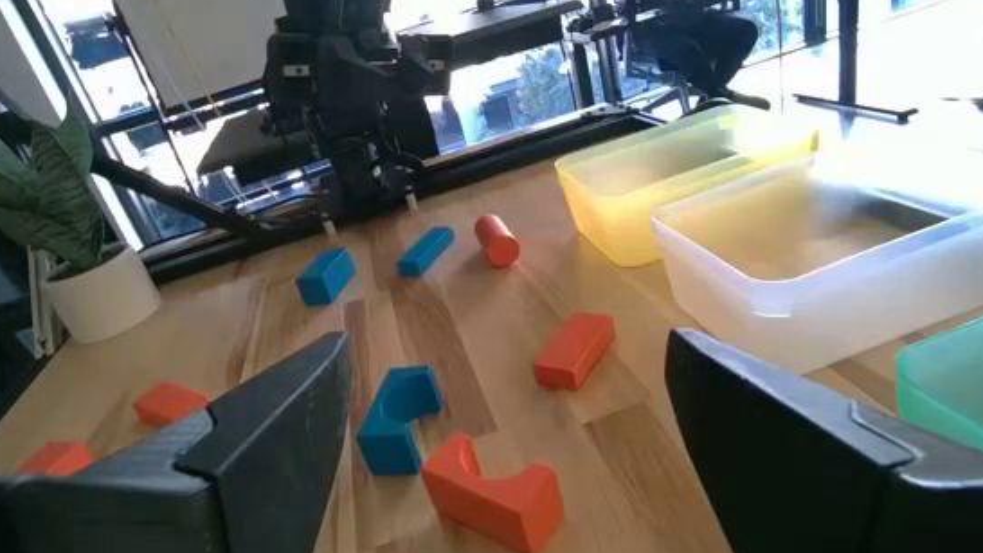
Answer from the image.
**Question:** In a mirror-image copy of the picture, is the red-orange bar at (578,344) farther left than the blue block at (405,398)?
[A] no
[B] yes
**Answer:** B

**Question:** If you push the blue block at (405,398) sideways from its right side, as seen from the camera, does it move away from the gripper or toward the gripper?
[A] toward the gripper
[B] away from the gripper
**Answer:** B

